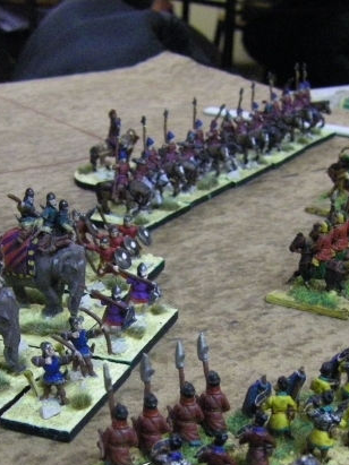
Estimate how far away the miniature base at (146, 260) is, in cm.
34.7
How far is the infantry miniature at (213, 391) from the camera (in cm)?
23.4
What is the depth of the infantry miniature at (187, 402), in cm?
24.0
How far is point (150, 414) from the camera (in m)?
0.224
